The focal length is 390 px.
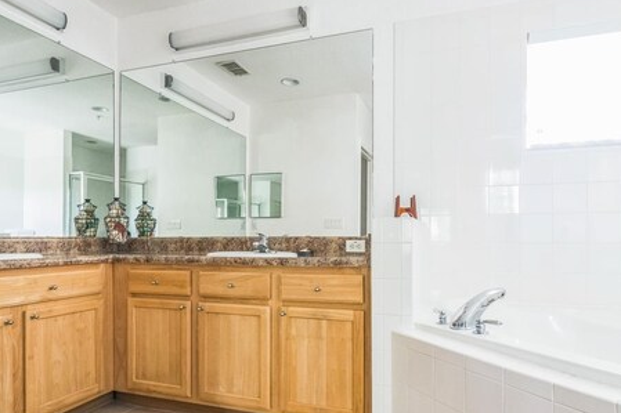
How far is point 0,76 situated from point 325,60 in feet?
5.98

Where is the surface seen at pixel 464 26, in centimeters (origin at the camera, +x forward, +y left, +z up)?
(213, -82, 95)

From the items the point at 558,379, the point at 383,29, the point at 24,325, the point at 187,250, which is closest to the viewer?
the point at 558,379

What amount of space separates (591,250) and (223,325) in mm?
1899

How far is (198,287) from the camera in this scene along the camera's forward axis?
85.6 inches

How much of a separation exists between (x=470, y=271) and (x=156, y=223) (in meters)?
2.11

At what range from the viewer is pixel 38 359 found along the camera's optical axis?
1901 mm

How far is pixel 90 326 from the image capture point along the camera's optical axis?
2.22m

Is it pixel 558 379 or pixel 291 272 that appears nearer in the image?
pixel 558 379

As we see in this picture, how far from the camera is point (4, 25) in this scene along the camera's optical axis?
7.62ft

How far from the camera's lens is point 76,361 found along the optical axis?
6.90 ft

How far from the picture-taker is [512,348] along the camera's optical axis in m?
1.23

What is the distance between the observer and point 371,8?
232cm

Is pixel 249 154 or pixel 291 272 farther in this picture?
pixel 249 154

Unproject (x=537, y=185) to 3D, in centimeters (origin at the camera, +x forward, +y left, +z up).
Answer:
(195, -115, 10)

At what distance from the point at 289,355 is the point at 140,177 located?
174cm

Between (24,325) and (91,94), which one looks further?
(91,94)

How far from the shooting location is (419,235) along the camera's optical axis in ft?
6.37

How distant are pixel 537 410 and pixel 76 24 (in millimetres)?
3236

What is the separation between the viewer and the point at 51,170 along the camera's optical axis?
258 centimetres

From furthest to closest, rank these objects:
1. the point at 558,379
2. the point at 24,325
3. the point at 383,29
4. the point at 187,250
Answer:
the point at 187,250 → the point at 383,29 → the point at 24,325 → the point at 558,379

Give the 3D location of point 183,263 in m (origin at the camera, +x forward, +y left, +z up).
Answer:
(2.22, 0.71, -0.32)

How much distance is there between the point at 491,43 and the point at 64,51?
2.56m
